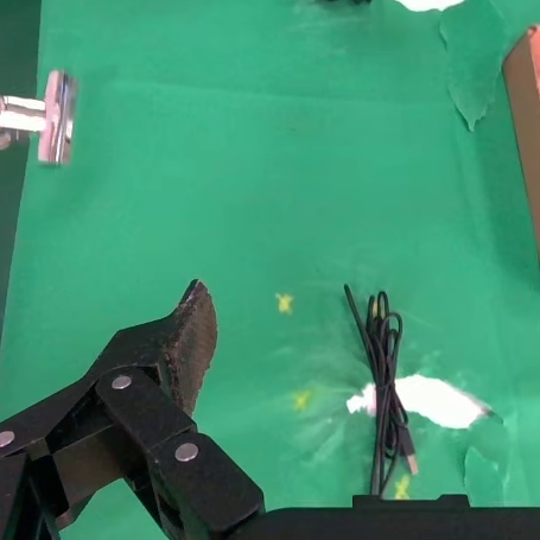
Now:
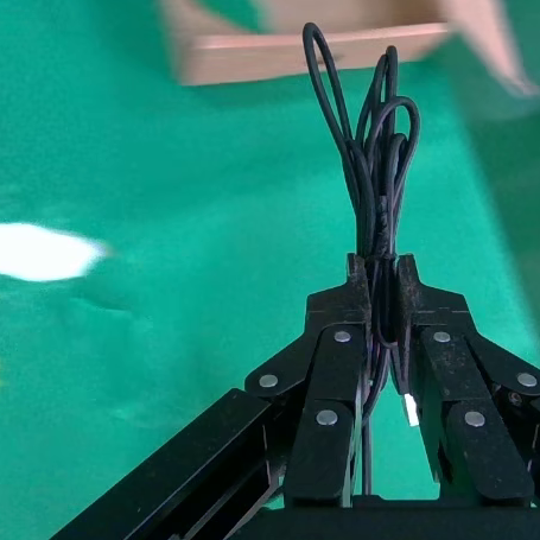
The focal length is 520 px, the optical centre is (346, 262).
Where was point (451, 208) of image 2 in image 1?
out of view
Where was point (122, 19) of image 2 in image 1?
[515, 245]
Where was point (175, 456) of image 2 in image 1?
on the gripper
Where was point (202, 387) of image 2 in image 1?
out of view
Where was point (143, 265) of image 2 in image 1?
[512, 430]
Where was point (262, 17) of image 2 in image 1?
out of view
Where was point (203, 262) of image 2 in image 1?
out of view
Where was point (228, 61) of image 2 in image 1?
out of view
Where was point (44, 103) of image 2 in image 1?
[463, 297]
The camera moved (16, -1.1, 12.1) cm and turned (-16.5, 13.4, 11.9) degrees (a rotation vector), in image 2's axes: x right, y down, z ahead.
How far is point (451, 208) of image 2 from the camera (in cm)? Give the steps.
In image 1: out of view, so can't triangulate
Depth ≈ 40.4 cm
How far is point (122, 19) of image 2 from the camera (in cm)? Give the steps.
In image 1: (515, 245)
Lens distortion: small
With the camera's turn undone = (515, 245) rotated by (16.5, -13.4, -11.9) degrees = (371, 71)
Parallax in x = 371 − 122 = 249 px
Pixels from centre = 371 − 346 = 25 px
Depth = (focal length × move right − pixels from centre × move ahead) ÷ parallax = (520 × 16 − 25 × 12.1) ÷ 249 = (8320 − 302.5) ÷ 249 = 8017.5 ÷ 249 = 32.2 cm
